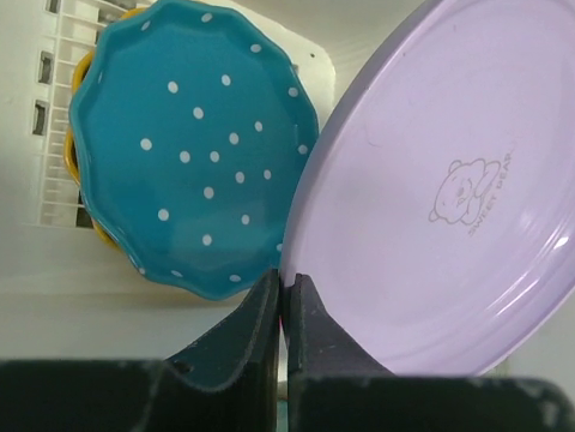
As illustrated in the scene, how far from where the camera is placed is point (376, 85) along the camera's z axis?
117 mm

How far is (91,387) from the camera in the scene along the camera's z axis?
0.109 feet

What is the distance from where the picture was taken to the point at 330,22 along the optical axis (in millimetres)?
408

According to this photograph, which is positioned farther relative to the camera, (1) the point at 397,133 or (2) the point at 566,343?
(2) the point at 566,343

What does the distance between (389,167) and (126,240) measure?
0.178 meters

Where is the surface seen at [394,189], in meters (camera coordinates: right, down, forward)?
(0.038, -0.009, 0.163)

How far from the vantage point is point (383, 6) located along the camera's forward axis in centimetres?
37.5

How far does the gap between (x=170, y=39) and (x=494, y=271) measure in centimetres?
23.9

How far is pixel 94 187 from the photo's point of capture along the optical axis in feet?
0.864

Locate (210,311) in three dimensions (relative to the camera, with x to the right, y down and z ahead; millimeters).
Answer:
(-53, 66, 327)

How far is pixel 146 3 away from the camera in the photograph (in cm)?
33.7

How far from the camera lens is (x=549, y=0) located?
14.7cm

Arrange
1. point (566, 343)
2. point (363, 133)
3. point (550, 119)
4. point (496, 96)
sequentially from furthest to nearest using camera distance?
point (566, 343) → point (550, 119) → point (496, 96) → point (363, 133)

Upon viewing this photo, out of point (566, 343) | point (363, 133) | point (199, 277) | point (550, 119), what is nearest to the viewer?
point (363, 133)

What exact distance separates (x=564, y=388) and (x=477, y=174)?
73.9 cm

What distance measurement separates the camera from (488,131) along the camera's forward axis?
0.572ft

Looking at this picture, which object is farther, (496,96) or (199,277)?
(199,277)

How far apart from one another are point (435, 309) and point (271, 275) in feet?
0.370

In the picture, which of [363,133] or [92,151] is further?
[92,151]

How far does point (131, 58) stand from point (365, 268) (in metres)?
0.201

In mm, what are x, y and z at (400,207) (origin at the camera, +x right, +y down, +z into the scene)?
(42, -3, 171)

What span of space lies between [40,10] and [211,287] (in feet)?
0.661

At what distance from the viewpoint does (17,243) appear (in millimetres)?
290
